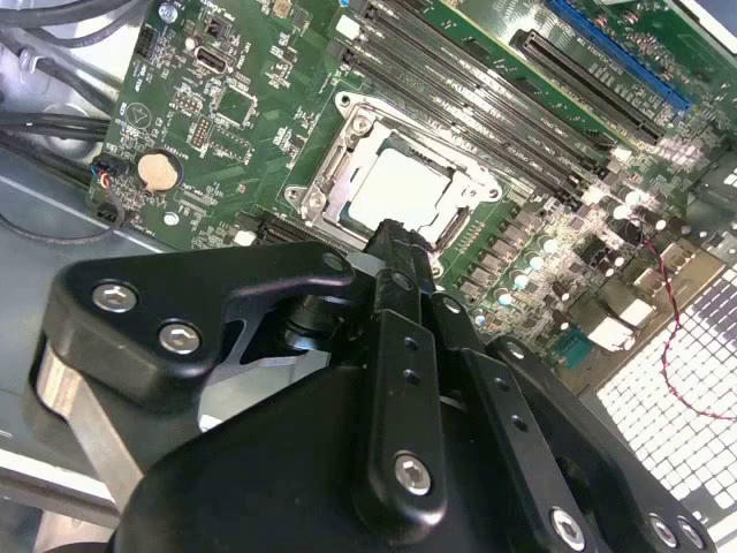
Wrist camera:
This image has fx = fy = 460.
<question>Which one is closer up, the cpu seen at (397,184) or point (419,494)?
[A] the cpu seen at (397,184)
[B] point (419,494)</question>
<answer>B</answer>
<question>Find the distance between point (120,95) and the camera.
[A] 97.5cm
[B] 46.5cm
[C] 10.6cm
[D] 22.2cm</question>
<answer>D</answer>
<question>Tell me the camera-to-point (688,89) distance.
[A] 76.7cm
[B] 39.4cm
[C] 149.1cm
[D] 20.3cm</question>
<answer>D</answer>
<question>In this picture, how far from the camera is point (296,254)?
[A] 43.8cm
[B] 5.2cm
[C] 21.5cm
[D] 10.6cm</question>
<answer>D</answer>
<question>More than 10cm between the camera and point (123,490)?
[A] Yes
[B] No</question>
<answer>B</answer>
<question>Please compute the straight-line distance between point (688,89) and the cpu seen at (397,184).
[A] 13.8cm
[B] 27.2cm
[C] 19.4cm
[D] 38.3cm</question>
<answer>A</answer>
